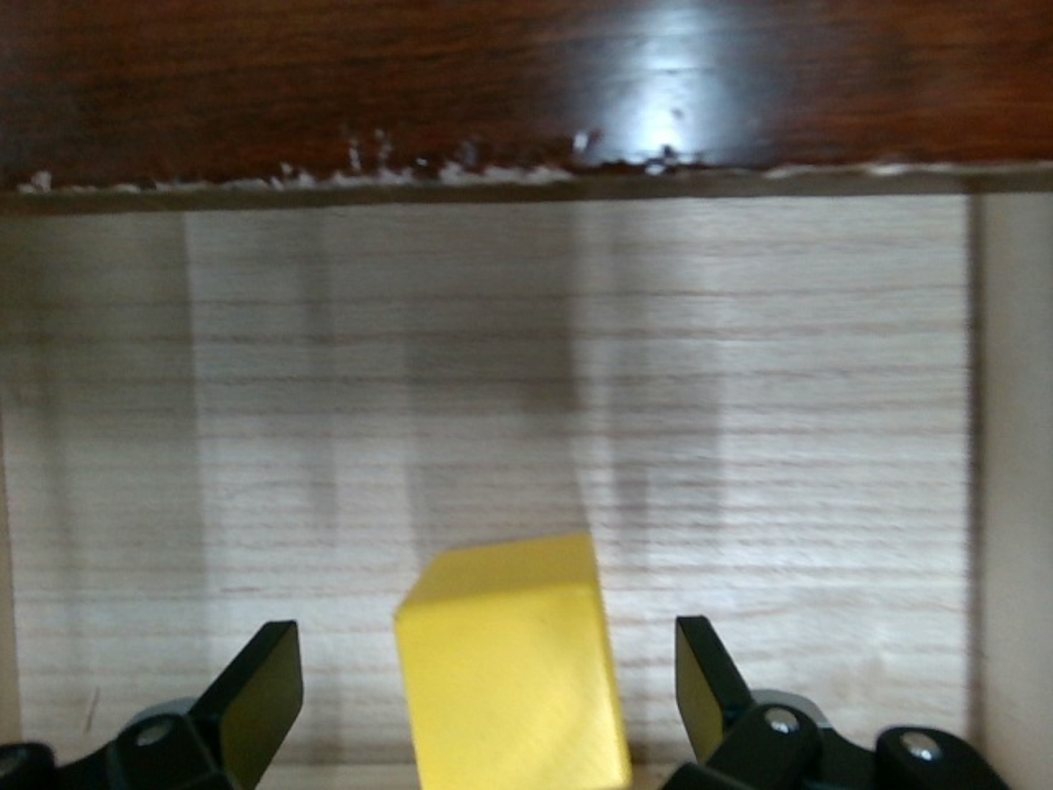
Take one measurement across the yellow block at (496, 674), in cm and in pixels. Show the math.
Actual span ≈ 4.8 cm
Edges: (405, 690), (611, 656)
Span in pixels = √((611 − 405)² + (690 − 656)²) = 209 px
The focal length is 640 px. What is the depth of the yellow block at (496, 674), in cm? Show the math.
Distance = focal length × actual span ÷ span in pixels = 640 × 4.8 ÷ 209 = 14.7 cm
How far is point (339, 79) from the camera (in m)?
0.103
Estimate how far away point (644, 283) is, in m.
0.188
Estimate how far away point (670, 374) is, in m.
0.189
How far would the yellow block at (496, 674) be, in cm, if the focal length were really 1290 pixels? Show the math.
Distance = focal length × actual span ÷ span in pixels = 1290 × 4.8 ÷ 209 = 29.6 cm
